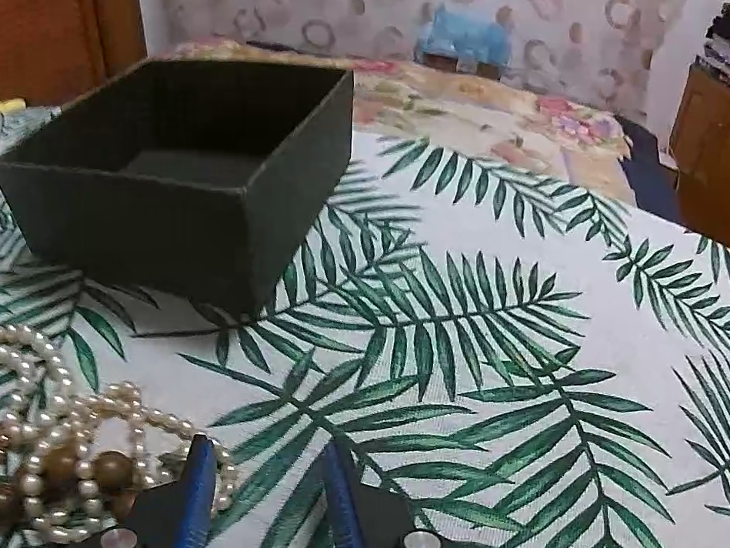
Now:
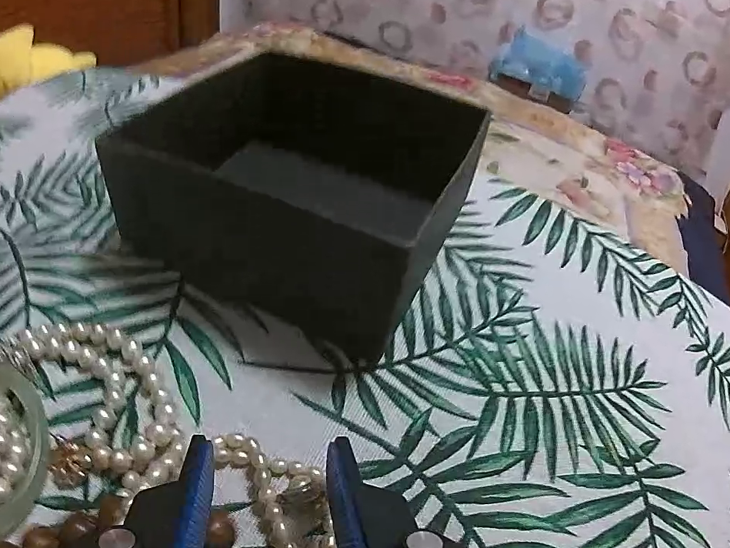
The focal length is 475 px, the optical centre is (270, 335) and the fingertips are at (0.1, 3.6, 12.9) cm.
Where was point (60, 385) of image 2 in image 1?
out of view
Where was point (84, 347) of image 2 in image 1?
[0, 346]
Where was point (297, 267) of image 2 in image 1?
[162, 237]
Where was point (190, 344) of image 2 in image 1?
[90, 328]
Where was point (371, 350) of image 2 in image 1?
[248, 304]
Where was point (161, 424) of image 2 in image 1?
[61, 396]
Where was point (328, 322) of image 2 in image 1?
[204, 285]
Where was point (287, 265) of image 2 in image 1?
[155, 238]
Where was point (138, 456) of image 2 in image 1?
[42, 426]
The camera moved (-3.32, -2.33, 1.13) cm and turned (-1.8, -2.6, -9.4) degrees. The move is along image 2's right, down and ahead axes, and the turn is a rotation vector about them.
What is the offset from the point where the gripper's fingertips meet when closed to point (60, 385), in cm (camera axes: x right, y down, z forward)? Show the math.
Same point in image 1: out of view, so can't triangulate
Estimated depth ≈ 16.3 cm
Right of the camera ≈ -7.8 cm
Down from the camera ≈ 1.8 cm
Offset = (right, down, depth) - fingertips = (-7.8, 1.8, 16.3) - (0.1, 3.6, 12.9) = (-7.9, -1.8, 3.4) cm
Is that point where the fingertips would close? no
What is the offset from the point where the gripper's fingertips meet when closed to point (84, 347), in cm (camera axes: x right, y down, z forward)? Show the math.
Same point in image 1: (0, 346)
Lens distortion: too large to triangulate
Estimated depth ≈ 16.6 cm
Right of the camera ≈ -6.9 cm
Down from the camera ≈ 0.5 cm
Offset = (right, down, depth) - fingertips = (-6.9, 0.5, 16.6) - (0.1, 3.6, 12.9) = (-7.0, -3.1, 3.7) cm
Is that point where the fingertips would close? no
